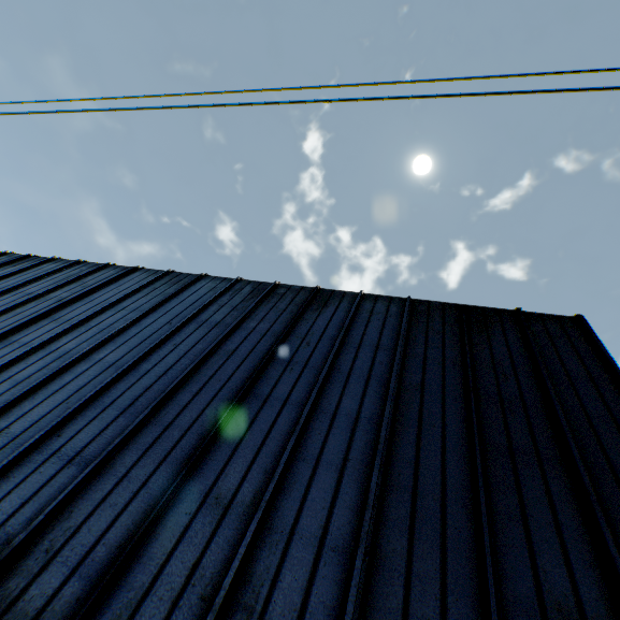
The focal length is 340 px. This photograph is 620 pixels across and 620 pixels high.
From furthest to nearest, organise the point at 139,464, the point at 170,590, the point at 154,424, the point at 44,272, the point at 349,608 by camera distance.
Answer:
the point at 44,272
the point at 154,424
the point at 139,464
the point at 170,590
the point at 349,608

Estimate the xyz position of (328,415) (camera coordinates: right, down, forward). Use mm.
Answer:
(344, 1979, 6404)

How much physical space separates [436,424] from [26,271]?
51.1ft

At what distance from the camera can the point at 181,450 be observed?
5833mm

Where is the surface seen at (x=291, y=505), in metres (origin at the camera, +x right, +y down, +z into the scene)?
(-0.26, 2.82, 4.93)

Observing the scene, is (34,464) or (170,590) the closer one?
(170,590)

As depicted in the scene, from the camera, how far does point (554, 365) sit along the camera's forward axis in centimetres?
739

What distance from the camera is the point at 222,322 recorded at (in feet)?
31.1

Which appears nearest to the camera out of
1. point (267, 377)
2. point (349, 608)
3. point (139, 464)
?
point (349, 608)

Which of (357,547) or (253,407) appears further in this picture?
(253,407)

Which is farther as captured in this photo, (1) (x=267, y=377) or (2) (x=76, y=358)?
(2) (x=76, y=358)

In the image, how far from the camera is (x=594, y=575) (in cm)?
405

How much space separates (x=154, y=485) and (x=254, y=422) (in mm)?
1815

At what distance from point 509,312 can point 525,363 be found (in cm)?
237

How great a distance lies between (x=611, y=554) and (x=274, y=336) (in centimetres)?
691

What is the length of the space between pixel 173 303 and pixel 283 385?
530 cm

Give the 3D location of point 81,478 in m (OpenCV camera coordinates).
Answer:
(-3.52, 2.61, 5.31)

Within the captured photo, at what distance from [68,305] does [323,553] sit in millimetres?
10493

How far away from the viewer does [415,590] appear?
3989mm

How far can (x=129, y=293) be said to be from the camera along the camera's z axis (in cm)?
1116

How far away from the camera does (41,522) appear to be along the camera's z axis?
4.78 meters

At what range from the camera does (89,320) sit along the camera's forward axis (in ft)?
32.4

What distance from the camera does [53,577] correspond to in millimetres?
4260
